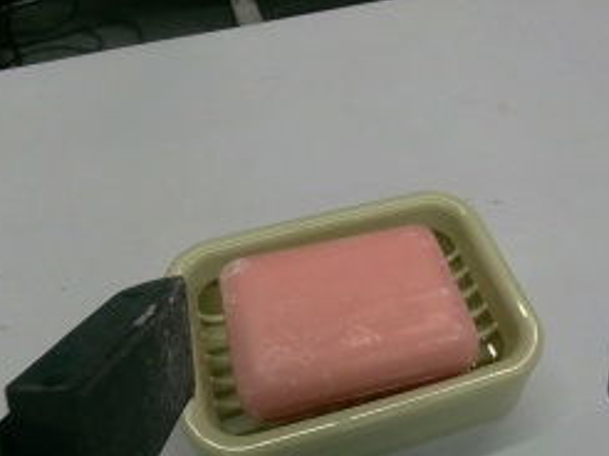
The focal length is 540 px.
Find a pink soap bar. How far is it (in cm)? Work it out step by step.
Pixel: (350, 328)
Endpoints: (231, 345), (462, 299)
Size in the image = sqrt((462 - 231)^2 + (345 - 299)^2) = 236 px
Real size: about 7.4 cm
Depth = focal length * real size / size in the image = 540 * 7.4 / 236 = 16.9 cm
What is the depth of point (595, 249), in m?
0.241
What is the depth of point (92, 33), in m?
1.433
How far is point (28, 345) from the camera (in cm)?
21.0
